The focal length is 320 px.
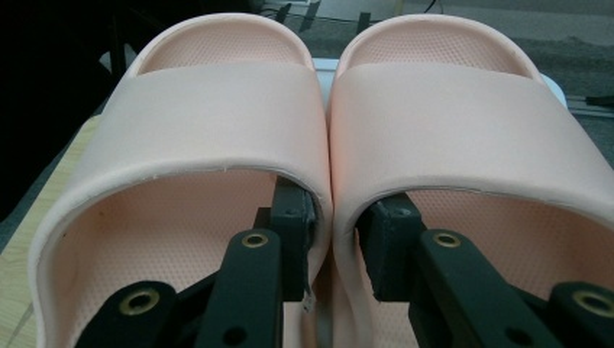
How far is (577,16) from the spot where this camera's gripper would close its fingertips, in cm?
219.9

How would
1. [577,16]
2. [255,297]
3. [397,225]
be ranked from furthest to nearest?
[577,16] → [397,225] → [255,297]

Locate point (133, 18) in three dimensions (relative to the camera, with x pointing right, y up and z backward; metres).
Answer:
(-0.725, 0.654, -1.315)

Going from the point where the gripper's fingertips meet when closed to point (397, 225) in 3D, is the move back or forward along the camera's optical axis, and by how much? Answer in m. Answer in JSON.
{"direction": "back", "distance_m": 0.037}

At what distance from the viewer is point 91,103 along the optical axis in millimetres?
1347

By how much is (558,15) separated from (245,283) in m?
2.222

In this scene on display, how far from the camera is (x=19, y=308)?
33.2cm

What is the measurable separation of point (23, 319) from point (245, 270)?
40.7 cm

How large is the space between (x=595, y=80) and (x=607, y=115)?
0.649 ft

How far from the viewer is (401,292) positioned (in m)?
0.080

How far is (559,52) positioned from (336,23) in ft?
3.632

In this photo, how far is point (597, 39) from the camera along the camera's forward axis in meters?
1.528

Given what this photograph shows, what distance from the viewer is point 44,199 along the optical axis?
39.3cm

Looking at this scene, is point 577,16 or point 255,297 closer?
point 255,297

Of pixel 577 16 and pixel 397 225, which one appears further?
pixel 577 16

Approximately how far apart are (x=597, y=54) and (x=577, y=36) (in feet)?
0.436

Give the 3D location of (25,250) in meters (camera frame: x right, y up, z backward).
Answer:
(-0.325, -0.089, -0.362)

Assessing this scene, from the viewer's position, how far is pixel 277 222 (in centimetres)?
7.8

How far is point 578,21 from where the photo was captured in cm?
159.9

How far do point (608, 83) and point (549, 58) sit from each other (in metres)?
0.258

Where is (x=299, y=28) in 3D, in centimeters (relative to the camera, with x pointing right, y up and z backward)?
(-4.0, 79.9, -172.7)

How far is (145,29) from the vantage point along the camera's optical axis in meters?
1.357

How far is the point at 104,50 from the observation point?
1.375 m

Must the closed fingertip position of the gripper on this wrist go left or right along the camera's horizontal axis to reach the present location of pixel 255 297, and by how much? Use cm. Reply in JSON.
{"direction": "left", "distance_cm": 1.8}

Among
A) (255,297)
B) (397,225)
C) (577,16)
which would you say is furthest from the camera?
(577,16)
